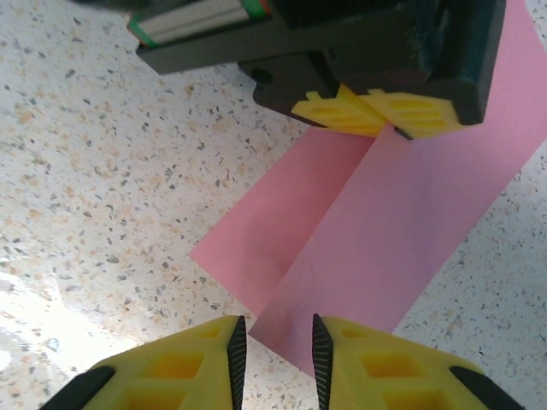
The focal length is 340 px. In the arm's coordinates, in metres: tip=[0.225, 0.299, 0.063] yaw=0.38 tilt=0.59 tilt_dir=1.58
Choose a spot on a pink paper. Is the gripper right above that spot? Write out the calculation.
Pink paper: pixel (414, 196)
Where the gripper would land: (250, 298)
Offset right in the image ≈ 0.073 m
Offset up in the image ≈ 0.044 m
Image right, in the arm's axes = (cos(yaw), sin(yaw)) = (cos(0.38), sin(0.38)) = (0.929, 0.371)
Image up, in the arm's axes = (-sin(yaw), cos(yaw)) = (-0.371, 0.929)
Move = offset right · image right + offset up · image up = 0.073 · (0.929, 0.371) + 0.044 · (-0.371, 0.929) = (0.051, 0.068) m
Target = tip + move = (0.225, 0.299) + (0.051, 0.068) = (0.276, 0.367) m
Distance to move = √(0.051² + 0.068²) = 0.085 m
Lined up (within 0.02 m)? 0.085 ≥ 0.02, so no
